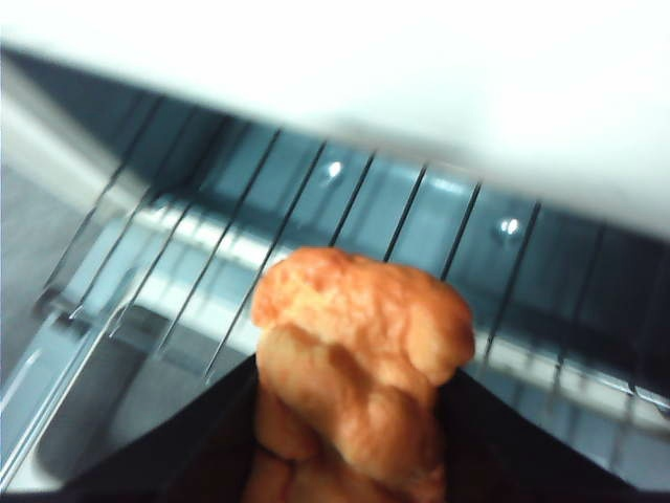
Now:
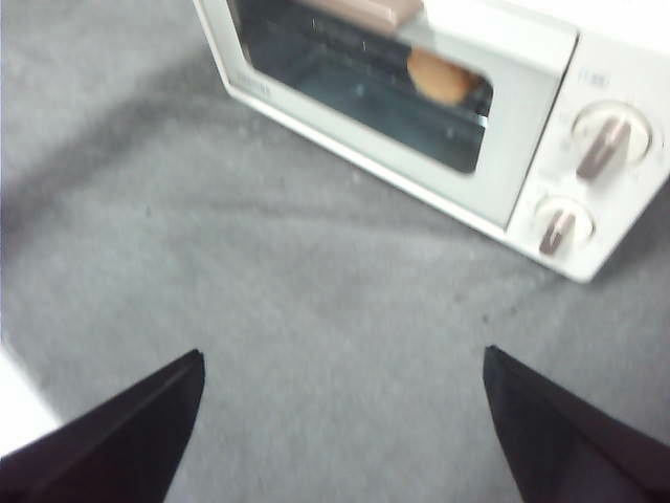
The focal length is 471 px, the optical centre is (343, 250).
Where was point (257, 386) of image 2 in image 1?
out of view
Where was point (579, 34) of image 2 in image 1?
out of view
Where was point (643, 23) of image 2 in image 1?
out of view
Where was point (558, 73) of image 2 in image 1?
out of view
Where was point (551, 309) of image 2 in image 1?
out of view
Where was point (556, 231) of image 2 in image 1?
out of view
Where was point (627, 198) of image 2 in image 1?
out of view
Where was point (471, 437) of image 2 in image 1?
out of view
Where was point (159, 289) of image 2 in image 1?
out of view
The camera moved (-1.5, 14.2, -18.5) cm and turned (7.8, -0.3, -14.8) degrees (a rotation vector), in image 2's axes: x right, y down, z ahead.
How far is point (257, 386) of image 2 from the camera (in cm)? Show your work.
In image 1: out of view, so can't triangulate
Depth ≈ 34.4 cm
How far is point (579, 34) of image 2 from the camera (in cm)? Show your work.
In image 1: out of view, so can't triangulate
Depth ≈ 21.0 cm
